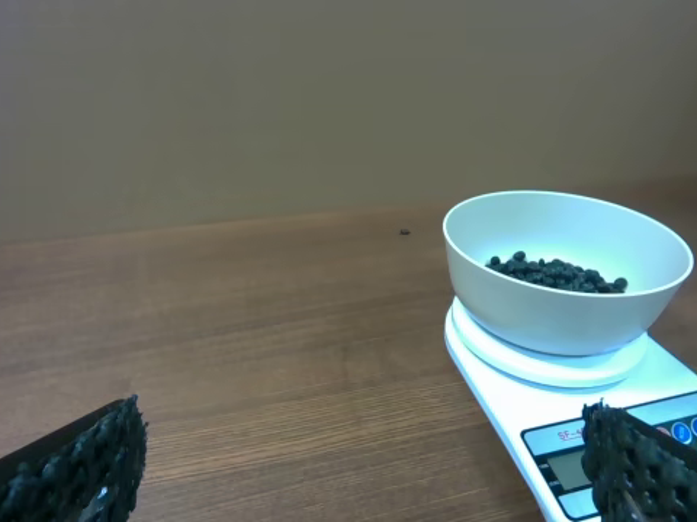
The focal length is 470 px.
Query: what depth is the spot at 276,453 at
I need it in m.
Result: I'd say 0.295 m.
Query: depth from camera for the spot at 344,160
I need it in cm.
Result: The depth is 60.0 cm.
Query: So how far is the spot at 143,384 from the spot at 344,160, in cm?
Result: My estimate is 36.1 cm.
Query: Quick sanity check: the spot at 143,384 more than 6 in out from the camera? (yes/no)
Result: yes
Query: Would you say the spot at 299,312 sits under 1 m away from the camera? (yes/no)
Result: yes
